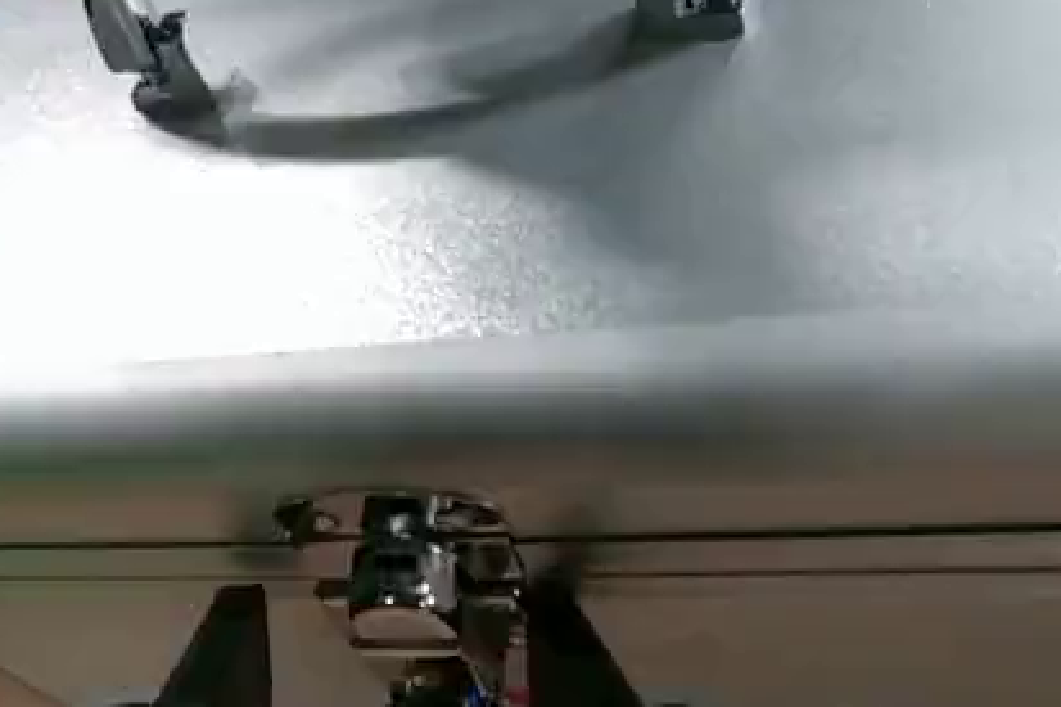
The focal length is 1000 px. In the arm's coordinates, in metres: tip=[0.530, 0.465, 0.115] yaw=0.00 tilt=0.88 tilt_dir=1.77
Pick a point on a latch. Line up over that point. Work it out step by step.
Latch: pixel (414, 605)
Where the gripper would land: (406, 628)
Gap right in the picture: about 0.009 m
Gap up in the picture: about -0.008 m (as if seen from straight overhead; perspective puts the point's pixel above the landing spot)
Picture right, in the arm's axes = (cos(yaw), sin(yaw)) = (cos(0.00), sin(0.00)) = (1.000, 0.000)
Picture up, in the arm's axes = (-sin(yaw), cos(yaw)) = (0.000, 1.000)
Move = gap right * picture right + gap up * picture up = 0.009 * (1.000, 0.000) + (-0.008) * (0.000, 1.000) = (0.009, -0.008) m
Target = tip + move = (0.530, 0.465) + (0.009, -0.008) = (0.539, 0.457) m
Length of the move = sqrt(0.009^2 + (-0.008)^2) = 0.012 m
Lined up already (within 0.02 m)? 0.012 < 0.02, so yes
